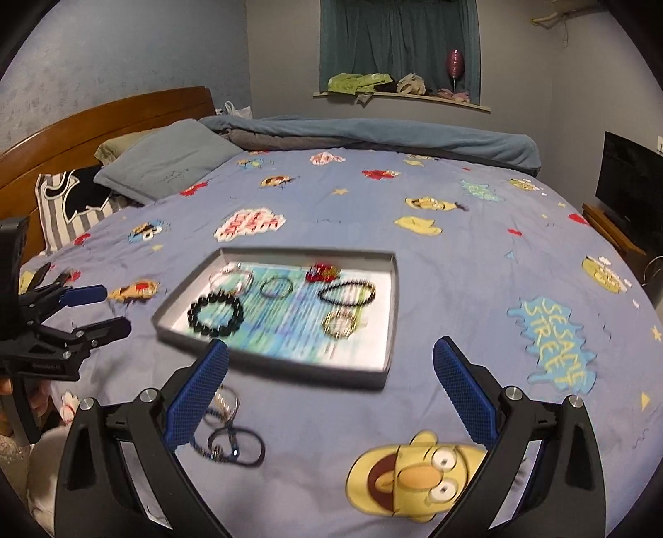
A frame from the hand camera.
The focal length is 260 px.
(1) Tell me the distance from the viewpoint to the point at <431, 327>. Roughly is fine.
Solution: 0.27 m
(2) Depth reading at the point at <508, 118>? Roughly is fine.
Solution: 1.54 m
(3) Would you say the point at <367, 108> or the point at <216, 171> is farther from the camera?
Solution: the point at <367, 108>
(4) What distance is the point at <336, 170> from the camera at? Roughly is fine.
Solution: 0.84 m
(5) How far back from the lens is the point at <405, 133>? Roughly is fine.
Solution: 1.04 m
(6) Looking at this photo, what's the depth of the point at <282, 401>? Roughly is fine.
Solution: 0.22 m
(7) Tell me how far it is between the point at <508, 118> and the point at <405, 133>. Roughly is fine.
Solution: 1.53 m
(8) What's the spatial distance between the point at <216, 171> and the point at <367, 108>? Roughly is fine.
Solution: 1.69 m
